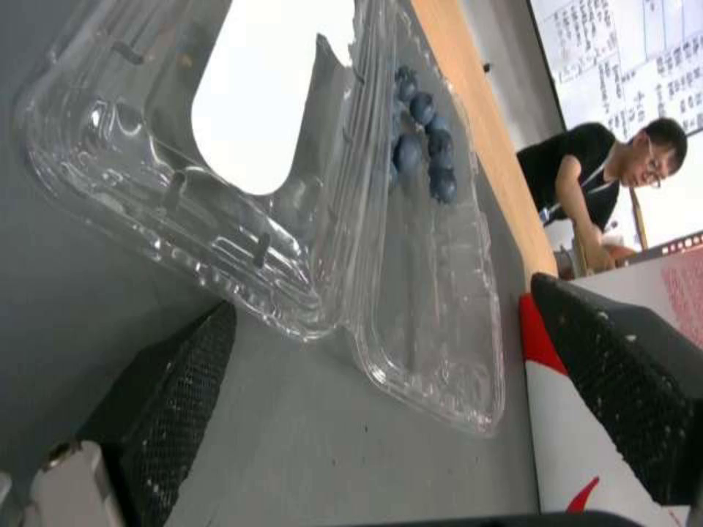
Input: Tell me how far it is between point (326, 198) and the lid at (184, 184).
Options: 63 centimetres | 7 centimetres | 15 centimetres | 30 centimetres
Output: 7 centimetres
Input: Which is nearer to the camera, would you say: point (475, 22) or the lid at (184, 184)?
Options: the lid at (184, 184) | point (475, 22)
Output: the lid at (184, 184)
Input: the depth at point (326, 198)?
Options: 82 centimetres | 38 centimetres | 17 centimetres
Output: 17 centimetres
